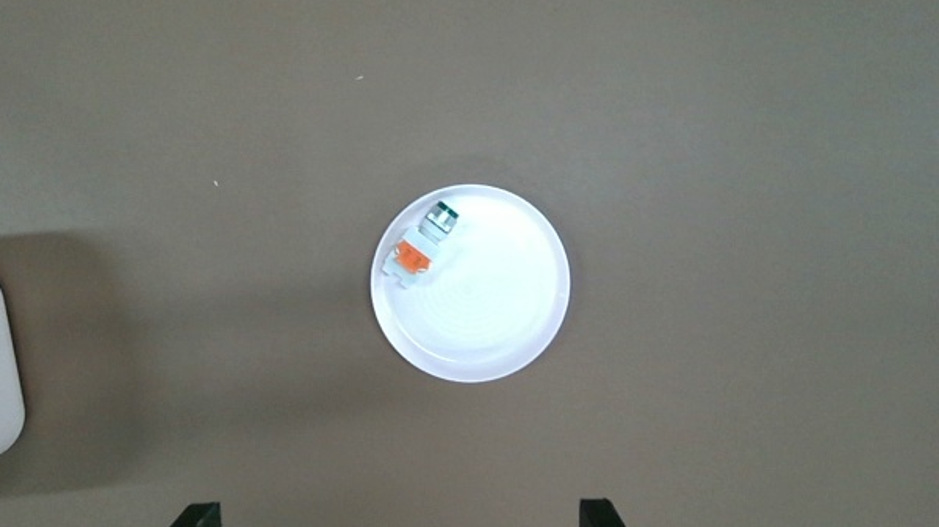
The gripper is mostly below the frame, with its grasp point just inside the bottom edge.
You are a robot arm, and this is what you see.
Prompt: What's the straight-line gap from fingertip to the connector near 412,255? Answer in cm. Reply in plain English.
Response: I estimate 39.5 cm.

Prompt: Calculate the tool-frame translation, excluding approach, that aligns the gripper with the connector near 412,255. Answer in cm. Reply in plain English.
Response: Move 1.2 cm to the left and 4.7 cm up.

